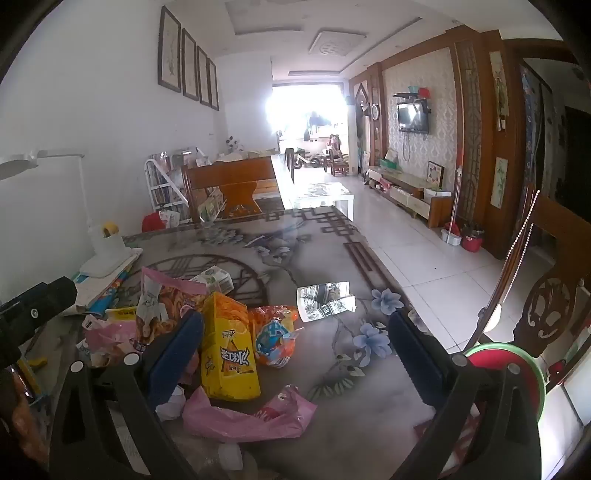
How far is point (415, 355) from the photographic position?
0.241ft

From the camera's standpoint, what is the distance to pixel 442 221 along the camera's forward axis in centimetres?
214.4

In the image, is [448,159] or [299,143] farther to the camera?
[299,143]

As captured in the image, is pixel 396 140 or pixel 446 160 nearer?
pixel 446 160

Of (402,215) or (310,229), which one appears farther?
(402,215)

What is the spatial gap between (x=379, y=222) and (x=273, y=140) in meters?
2.057

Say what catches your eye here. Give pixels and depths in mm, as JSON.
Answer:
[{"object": "yellow drink carton", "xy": [227, 355], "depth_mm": 209}, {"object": "pink plastic bag", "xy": [244, 417], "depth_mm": 173}, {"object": "orange snack packet", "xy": [275, 338], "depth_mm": 236}]

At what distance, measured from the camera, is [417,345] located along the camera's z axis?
0.074 metres

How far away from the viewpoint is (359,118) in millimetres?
3770

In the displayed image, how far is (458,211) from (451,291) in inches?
47.68

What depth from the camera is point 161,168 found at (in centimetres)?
96.1

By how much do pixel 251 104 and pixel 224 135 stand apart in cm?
60.3

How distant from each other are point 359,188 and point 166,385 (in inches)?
154.52

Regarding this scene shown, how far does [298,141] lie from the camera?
425.0 centimetres

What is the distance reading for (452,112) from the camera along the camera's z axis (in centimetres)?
171.4

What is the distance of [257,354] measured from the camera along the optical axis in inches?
9.48

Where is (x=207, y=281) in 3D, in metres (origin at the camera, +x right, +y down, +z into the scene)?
(-0.152, 0.054, 0.370)

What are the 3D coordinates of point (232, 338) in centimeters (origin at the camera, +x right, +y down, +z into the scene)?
(-6.8, 9.7, 23.0)
